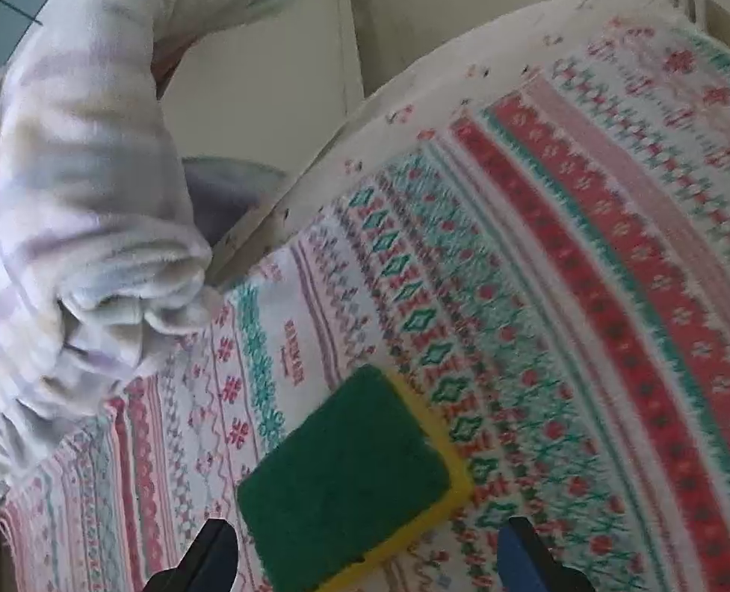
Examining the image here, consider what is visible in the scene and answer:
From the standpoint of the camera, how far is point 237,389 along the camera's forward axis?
248 mm

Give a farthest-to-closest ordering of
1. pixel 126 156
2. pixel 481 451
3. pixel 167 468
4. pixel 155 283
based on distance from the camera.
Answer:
pixel 167 468
pixel 155 283
pixel 126 156
pixel 481 451

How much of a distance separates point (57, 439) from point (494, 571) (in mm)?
321

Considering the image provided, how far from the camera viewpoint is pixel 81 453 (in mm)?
329

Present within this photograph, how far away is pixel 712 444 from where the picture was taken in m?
0.11

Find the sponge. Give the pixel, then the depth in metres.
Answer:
[351,487], 0.149 metres

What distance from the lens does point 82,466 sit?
12.69 inches

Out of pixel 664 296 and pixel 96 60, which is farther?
pixel 96 60

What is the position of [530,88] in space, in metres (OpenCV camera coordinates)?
(0.087, -0.119, 0.225)

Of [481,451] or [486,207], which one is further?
[486,207]

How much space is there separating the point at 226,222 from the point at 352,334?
0.13 meters

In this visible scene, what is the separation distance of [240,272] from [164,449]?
0.12 m

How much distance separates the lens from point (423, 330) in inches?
7.72

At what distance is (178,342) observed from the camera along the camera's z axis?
28.7 centimetres

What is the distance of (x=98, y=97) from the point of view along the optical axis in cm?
17.5

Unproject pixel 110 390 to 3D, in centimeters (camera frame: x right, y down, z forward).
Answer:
(-17.9, 5.7, 28.3)

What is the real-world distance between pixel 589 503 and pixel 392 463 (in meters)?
0.07

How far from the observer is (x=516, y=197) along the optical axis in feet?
0.66
